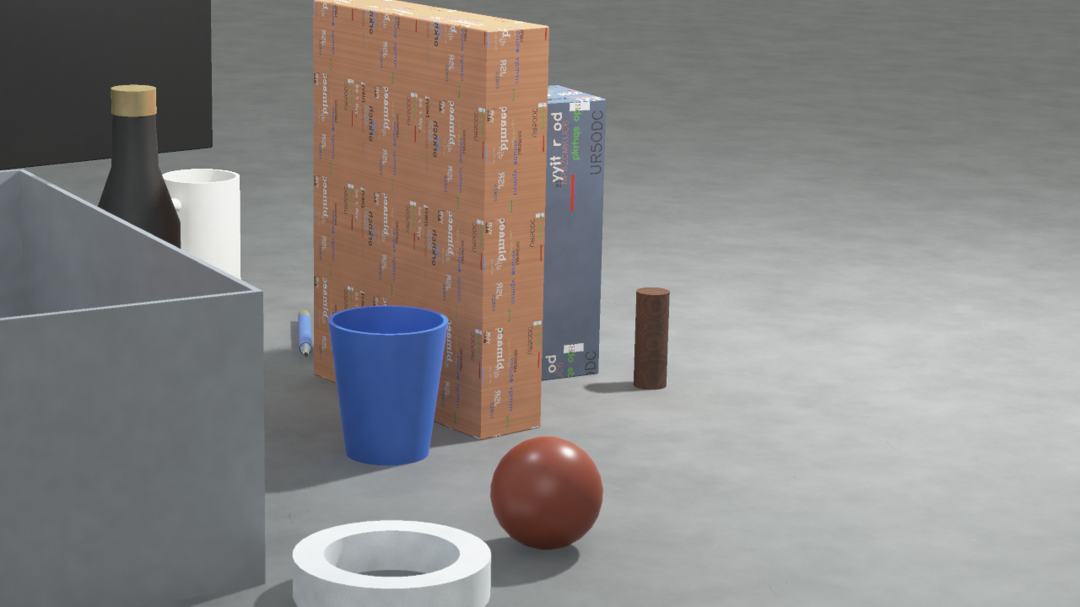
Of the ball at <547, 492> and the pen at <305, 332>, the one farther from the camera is the pen.
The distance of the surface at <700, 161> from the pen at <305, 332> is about 0.93 meters.
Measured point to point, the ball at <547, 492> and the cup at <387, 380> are 0.20 meters apart.
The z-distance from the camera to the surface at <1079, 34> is 3.88 meters.
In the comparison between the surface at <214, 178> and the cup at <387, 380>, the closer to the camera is the cup at <387, 380>.
